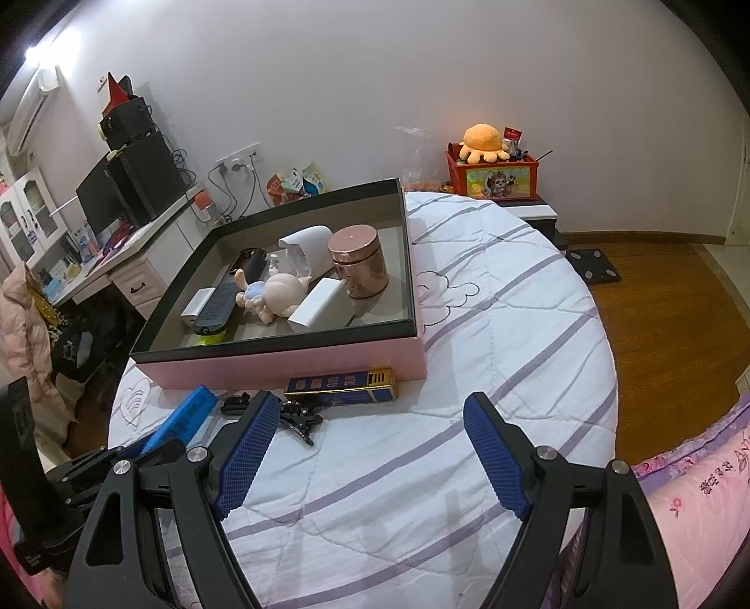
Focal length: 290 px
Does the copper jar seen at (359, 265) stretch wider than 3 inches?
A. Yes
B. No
B.
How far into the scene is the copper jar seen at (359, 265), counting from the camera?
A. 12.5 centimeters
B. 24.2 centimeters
B.
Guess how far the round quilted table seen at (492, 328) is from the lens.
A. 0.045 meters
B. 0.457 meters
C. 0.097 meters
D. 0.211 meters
D.
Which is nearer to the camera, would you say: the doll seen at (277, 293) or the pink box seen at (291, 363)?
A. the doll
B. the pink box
B.
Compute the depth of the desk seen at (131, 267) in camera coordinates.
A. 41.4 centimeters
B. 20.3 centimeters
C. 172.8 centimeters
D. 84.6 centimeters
D.
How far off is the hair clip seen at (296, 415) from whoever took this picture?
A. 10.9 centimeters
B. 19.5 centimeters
B.
